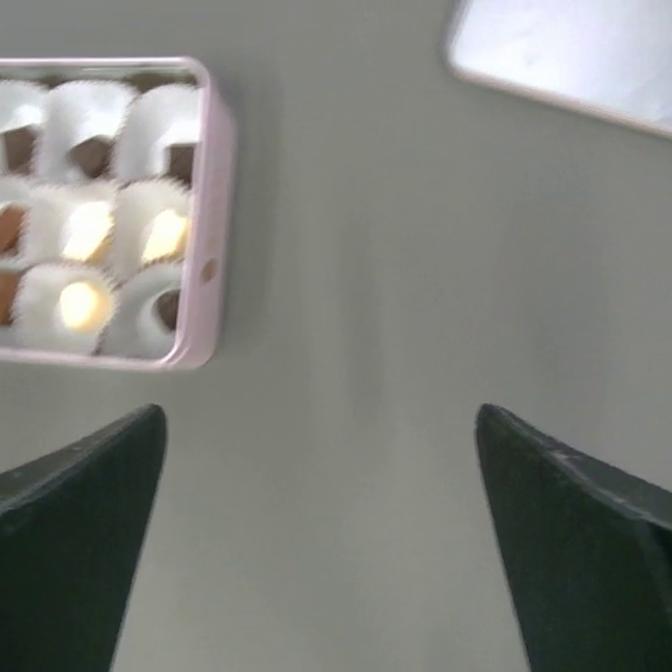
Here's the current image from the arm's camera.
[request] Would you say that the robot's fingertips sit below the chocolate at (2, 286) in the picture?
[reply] yes
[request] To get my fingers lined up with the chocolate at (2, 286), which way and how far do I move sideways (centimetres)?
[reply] left: 21.2 cm
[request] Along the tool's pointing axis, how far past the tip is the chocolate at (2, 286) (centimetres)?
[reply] 17.6 cm
